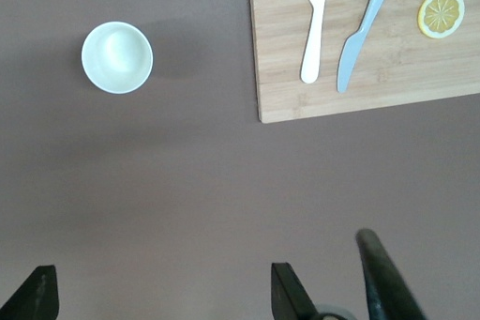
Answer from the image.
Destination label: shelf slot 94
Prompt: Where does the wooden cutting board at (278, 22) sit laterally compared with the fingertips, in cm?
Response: 12.7 cm right

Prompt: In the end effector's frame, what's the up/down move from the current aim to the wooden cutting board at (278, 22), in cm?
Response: 16.6 cm up

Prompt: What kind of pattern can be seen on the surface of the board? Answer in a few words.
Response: Light wood grain

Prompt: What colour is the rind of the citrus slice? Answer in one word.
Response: Yellow

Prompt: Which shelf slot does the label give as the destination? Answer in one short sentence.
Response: The label gives shelf slot 94.

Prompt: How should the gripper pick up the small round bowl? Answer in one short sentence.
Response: Grip it gently by the rim and keep it level.

